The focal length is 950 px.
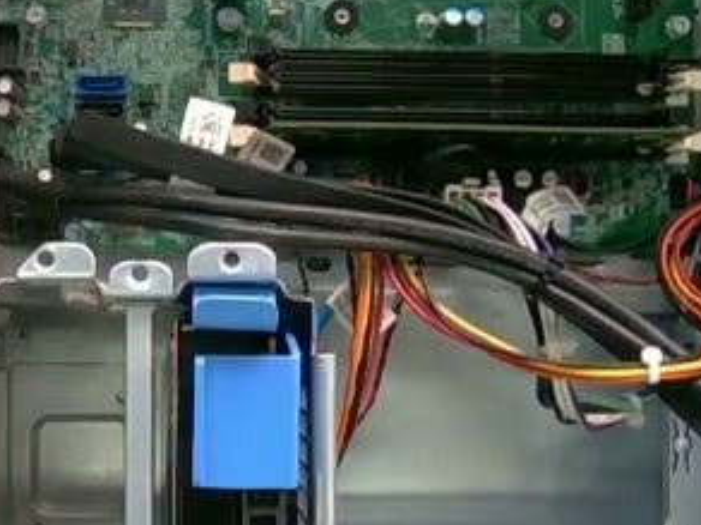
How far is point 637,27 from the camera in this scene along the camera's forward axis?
0.358 meters

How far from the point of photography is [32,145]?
0.320 m

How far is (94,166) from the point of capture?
28.2 cm

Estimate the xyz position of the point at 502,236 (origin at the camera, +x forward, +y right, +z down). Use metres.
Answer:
(0.287, 0.044, -0.007)

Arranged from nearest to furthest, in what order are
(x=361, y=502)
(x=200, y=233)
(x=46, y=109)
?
(x=200, y=233), (x=46, y=109), (x=361, y=502)

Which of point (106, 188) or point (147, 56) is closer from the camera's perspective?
point (106, 188)

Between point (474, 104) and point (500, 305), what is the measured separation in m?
0.075

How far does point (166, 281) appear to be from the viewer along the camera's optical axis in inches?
7.27

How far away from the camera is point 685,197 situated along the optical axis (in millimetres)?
353

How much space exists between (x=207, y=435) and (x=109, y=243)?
0.158m

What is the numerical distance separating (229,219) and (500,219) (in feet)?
0.306

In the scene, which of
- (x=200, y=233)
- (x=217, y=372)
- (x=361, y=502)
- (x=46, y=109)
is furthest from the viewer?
(x=361, y=502)

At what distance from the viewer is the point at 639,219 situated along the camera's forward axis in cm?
35.5

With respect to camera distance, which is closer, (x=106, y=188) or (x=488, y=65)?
(x=106, y=188)

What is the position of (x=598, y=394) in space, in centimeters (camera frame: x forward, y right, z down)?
(32.5, 8.1, 4.4)

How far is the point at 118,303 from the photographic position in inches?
7.58

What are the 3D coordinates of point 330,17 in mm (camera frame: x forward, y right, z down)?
(339, -8, -85)

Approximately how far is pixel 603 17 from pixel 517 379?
133 mm

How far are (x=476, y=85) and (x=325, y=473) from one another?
18.0 centimetres

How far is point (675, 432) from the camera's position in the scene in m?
0.305

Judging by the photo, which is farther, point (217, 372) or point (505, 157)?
point (505, 157)

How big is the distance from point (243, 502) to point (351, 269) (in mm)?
108

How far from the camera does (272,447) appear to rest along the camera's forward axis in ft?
0.610
